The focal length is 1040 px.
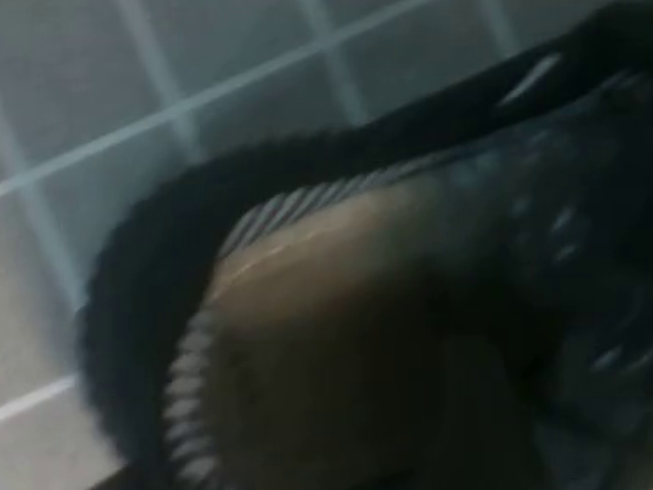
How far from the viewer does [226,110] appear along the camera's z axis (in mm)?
248

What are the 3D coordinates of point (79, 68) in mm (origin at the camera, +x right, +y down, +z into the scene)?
(-58, -42, 244)

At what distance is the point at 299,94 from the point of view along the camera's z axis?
0.25 metres

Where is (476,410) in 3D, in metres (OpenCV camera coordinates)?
(0.012, 0.013, 0.086)

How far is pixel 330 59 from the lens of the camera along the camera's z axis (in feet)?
0.82

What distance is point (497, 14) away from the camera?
0.25 metres

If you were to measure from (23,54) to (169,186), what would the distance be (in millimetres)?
46

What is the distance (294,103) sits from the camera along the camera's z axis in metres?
0.25

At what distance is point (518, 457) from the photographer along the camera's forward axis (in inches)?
2.89

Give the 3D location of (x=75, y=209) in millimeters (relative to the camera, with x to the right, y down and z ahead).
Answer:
(-60, -8, 247)

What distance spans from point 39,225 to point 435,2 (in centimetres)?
10.8

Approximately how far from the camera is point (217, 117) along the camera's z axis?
24.8cm

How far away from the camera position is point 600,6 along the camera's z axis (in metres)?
0.25

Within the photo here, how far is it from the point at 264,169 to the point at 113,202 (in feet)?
0.13

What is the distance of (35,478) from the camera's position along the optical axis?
0.25 m

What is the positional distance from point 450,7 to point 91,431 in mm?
133
